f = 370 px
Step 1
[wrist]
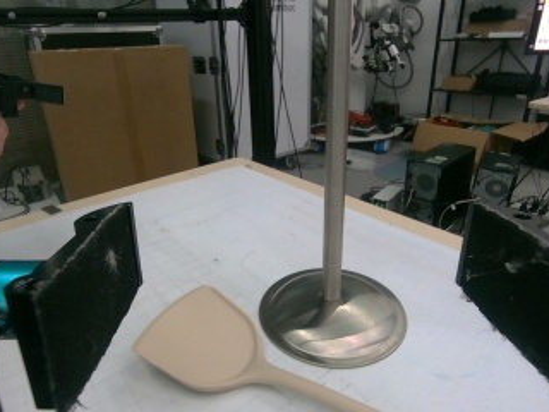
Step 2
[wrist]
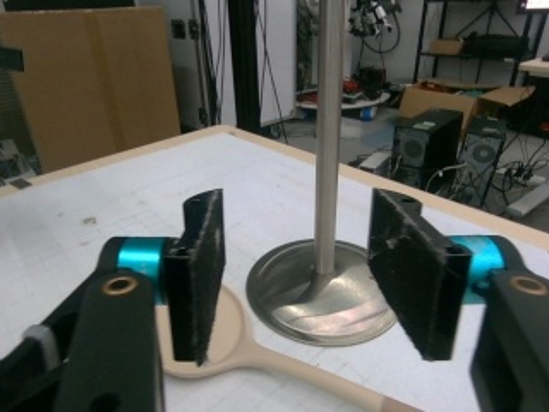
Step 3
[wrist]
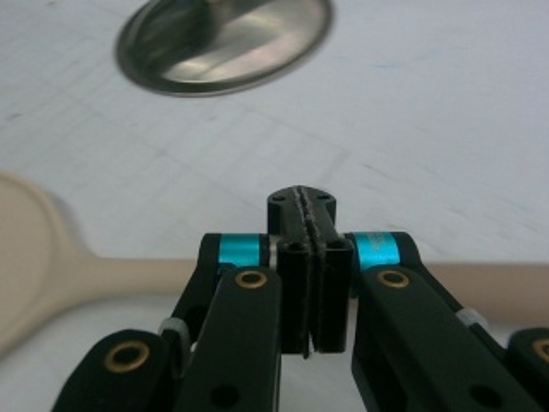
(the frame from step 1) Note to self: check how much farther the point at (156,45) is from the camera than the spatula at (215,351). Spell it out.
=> One hundred fifty-six centimetres
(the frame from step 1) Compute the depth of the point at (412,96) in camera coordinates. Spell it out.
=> Three hundred thirty-four centimetres
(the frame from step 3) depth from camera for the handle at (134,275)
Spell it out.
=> Fourteen centimetres
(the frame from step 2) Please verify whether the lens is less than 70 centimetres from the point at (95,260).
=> Yes
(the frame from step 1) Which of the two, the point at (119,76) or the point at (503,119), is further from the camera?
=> The point at (503,119)
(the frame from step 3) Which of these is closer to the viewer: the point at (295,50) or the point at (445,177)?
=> The point at (445,177)
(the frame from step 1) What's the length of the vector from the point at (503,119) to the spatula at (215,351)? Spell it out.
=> Three hundred twenty-one centimetres
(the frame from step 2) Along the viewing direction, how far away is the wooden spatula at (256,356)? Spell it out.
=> Twenty-nine centimetres
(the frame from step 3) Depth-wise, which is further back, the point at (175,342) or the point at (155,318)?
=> The point at (155,318)
